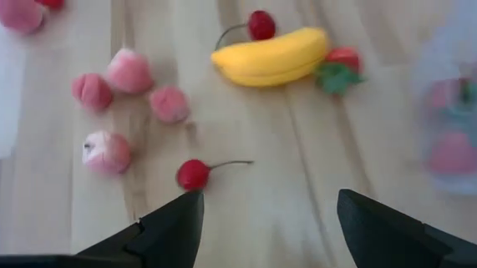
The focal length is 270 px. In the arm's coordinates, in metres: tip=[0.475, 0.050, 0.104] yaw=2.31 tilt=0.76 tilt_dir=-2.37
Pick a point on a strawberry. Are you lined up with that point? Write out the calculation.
Strawberry: at (337, 68)
Spot straight below the gripper: (266, 230)
Error right in the image ≈ 0.058 m
Error up in the image ≈ 0.115 m
Image right, in the arm's axes = (cos(yaw), sin(yaw)) = (cos(2.31), sin(2.31)) = (-0.674, 0.739)
Image up, in the arm's axes = (-sin(yaw), cos(yaw)) = (-0.739, -0.674)
Move = error right · image right + error up · image up = 0.058 · (-0.674, 0.739) + 0.115 · (-0.739, -0.674) = (-0.124, -0.035) m
Goal = tip + move = (0.475, 0.050) + (-0.124, -0.035) = (0.351, 0.015) m
Distance to move = √((-0.124)² + (-0.035)²) = 0.129 m
Lined up (within 0.02 m)? 0.129 ≥ 0.02, so no
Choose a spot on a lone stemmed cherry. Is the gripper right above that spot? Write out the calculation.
Lone stemmed cherry: at (194, 174)
Spot straight below the gripper: (266, 230)
Error right in the image ≈ -0.048 m
Error up in the image ≈ 0.034 m
Image right, in the arm's axes = (cos(yaw), sin(yaw)) = (cos(2.31), sin(2.31)) = (-0.674, 0.739)
Image up, in the arm's axes = (-sin(yaw), cos(yaw)) = (-0.739, -0.674)
Move = error right · image right + error up · image up = -0.048 · (-0.674, 0.739) + 0.034 · (-0.739, -0.674) = (0.007, -0.058) m
Goal = tip + move = (0.475, 0.050) + (0.007, -0.058) = (0.482, -0.008) m
Distance to move = √(0.007² + (-0.058)²) = 0.058 m
Lined up (within 0.02 m)? 0.058 ≥ 0.02, so no
